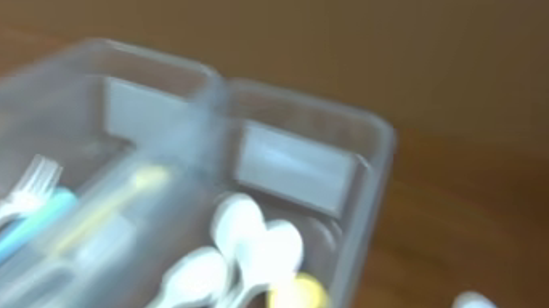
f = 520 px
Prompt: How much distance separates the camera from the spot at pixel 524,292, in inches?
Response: ~16.7 inches.

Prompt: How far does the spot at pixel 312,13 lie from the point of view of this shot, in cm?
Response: ~60.7 centimeters.

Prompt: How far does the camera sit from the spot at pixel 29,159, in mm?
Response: ~404 millimeters.

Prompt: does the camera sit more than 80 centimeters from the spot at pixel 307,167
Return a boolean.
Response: False

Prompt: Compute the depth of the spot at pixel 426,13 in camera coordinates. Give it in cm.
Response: ~58.0 centimeters.

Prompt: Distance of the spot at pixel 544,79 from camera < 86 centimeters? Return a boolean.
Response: True

